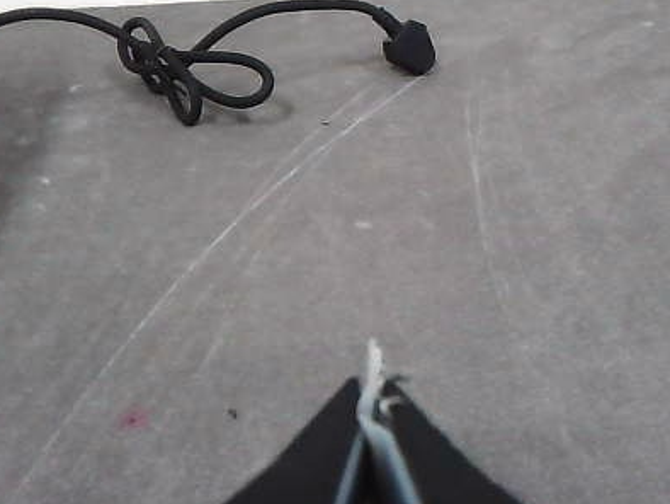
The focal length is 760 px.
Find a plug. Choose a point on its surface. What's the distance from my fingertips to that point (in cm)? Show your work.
Where the fingertips would meet: pixel (371, 396), depth ~ 13.4 cm
Plug: pixel (410, 50), depth ~ 54.9 cm
Ahead = object depth - fingertip depth = 54.9 - 13.4 = 41.5 cm
Right of the fingertips ~ 2.8 cm
Down from the fingertips ~ -16.8 cm
Distance = sqrt(ahead**2 + right**2 + down**2) = sqrt(41.5**2 + 2.8**2 + (-16.8)**2) = 44.9 cm
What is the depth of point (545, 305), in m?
0.333
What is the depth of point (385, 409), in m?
0.114
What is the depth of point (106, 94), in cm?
53.6
